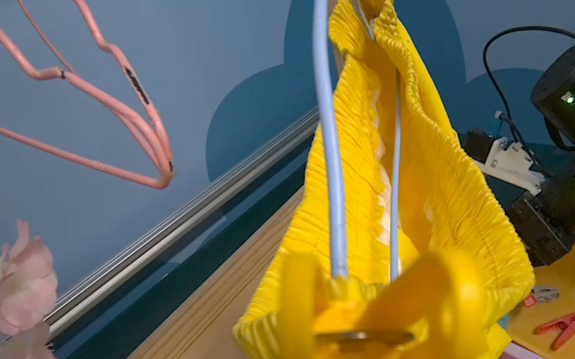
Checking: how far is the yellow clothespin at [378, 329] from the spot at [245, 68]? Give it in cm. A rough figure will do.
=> 75
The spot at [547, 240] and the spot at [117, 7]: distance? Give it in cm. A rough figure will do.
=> 59
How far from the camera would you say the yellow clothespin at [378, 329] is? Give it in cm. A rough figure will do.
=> 7
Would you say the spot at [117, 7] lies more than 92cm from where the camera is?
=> Nope.
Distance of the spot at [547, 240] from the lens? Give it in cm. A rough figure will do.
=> 37
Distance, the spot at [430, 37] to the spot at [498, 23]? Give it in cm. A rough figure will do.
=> 14
